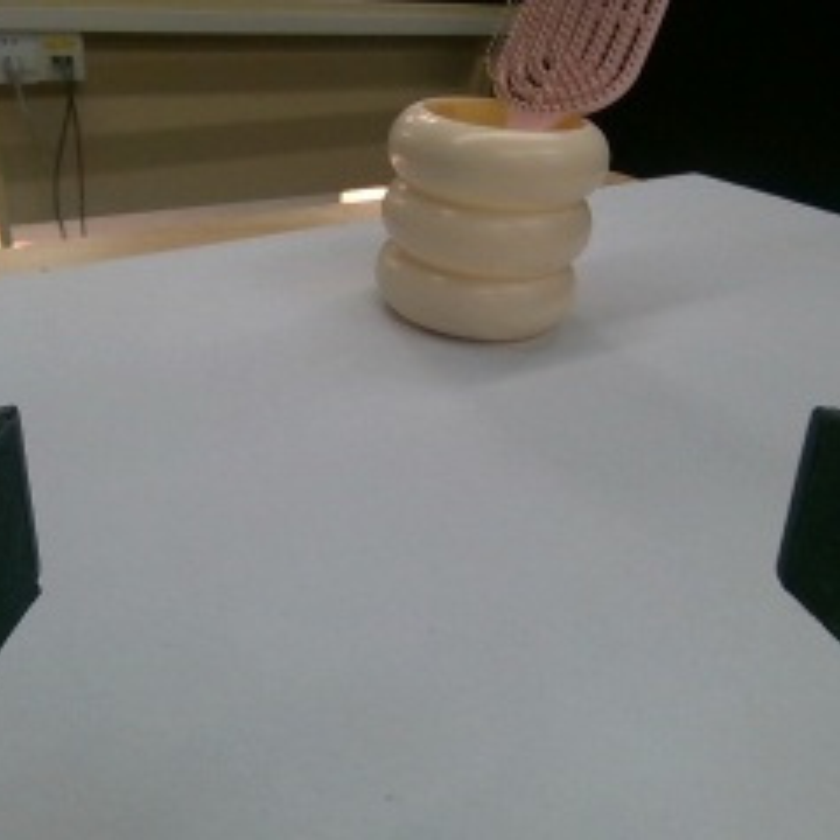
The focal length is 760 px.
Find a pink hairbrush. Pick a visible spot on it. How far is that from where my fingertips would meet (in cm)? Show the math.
Where the fingertips would meet: at (393, 433), depth ≈ 11.2 cm
Pink hairbrush: at (568, 50), depth ≈ 33.2 cm
Ahead = object depth − fingertip depth = 33.2 − 11.2 = 22.0 cm
Right of the fingertips ≈ 9.7 cm
Down from the fingertips ≈ -16.5 cm
Straight-line distance = √(ahead² + right² + down²) = √(22.0² + 9.7² + (-16.5)²) = 29.2 cm
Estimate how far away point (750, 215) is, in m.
0.593
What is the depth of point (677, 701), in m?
0.199
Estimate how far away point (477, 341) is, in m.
0.377
